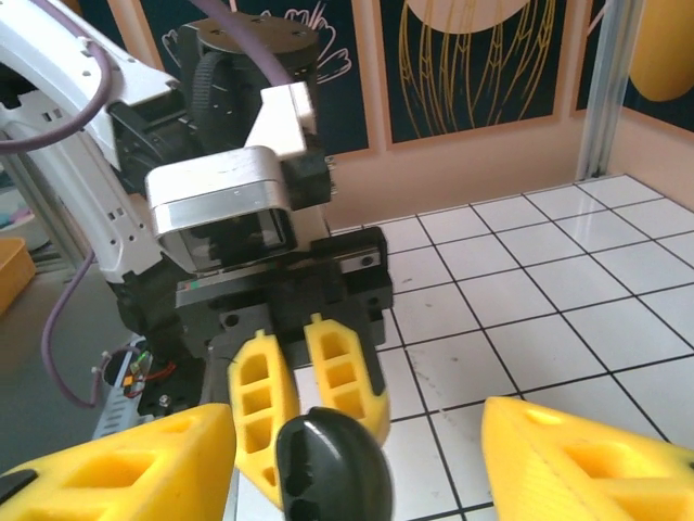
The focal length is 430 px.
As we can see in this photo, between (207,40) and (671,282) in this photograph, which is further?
(671,282)

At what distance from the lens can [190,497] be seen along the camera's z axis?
0.070 meters

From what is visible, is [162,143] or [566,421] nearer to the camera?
[566,421]

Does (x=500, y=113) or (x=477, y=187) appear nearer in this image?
(x=500, y=113)

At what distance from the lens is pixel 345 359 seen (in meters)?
0.162

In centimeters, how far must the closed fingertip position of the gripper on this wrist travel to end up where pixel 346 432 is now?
3.7

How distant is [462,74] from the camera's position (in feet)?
2.405

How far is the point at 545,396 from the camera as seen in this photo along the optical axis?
441 millimetres

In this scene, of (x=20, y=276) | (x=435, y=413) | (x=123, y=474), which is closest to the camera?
(x=123, y=474)

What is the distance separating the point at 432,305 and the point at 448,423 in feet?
0.594

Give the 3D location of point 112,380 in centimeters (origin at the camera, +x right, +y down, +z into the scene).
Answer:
(-30.5, 15.0, 55.2)

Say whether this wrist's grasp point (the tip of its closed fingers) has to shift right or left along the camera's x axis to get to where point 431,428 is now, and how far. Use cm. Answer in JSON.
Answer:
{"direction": "right", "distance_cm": 8.3}

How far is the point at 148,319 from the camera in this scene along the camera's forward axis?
48.4 cm

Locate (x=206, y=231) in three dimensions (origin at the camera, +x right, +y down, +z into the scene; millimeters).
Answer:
(-42, -10, 128)

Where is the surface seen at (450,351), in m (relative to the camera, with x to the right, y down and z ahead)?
(0.124, 0.102, 0.510)

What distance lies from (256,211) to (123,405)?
1.619ft

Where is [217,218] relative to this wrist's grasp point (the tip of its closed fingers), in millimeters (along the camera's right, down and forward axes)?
(-39, -48, 31)

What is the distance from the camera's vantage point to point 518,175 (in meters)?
0.849

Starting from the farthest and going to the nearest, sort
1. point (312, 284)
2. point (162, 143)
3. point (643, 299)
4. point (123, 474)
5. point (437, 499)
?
point (643, 299), point (437, 499), point (162, 143), point (312, 284), point (123, 474)

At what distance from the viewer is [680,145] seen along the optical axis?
66.3 centimetres

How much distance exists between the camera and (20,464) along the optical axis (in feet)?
1.535

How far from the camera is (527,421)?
0.076 metres

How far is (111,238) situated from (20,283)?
0.457m

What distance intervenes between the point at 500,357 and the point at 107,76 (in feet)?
1.497

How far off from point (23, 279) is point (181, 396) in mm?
475

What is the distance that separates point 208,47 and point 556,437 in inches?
7.77

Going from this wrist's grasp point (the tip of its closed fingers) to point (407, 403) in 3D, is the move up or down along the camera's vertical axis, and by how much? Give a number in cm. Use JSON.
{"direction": "down", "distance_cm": 11.4}
